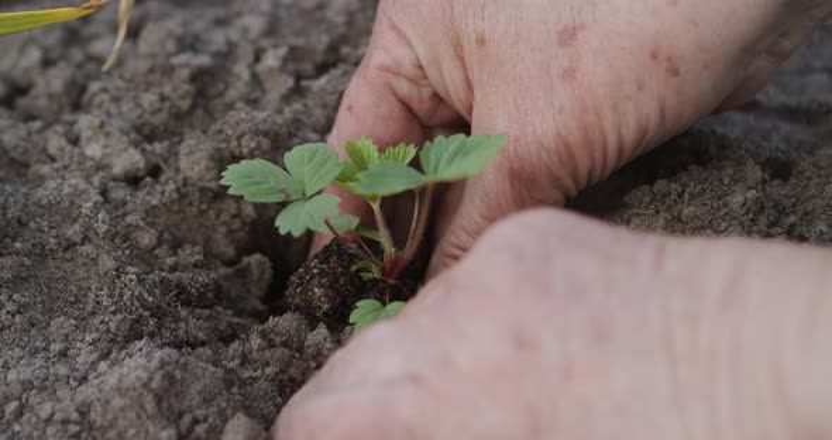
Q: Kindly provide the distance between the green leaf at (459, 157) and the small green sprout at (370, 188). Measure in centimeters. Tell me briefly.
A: About 2.5 centimetres, straight-line.
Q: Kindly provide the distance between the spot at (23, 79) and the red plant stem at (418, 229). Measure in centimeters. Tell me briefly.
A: About 20.4 centimetres, straight-line.
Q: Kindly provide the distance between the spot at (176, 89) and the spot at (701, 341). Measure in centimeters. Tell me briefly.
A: About 25.8 centimetres, straight-line.
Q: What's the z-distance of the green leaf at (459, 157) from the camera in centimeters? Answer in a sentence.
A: The depth is 31.9 centimetres.
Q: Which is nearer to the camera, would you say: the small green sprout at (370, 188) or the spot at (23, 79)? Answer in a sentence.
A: It's the small green sprout at (370, 188).
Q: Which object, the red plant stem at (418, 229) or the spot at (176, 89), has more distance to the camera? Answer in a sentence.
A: The spot at (176, 89) is further.
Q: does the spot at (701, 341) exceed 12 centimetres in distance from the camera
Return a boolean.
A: true
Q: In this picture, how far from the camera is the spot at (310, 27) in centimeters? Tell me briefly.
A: Somewhere near 51.0 centimetres.
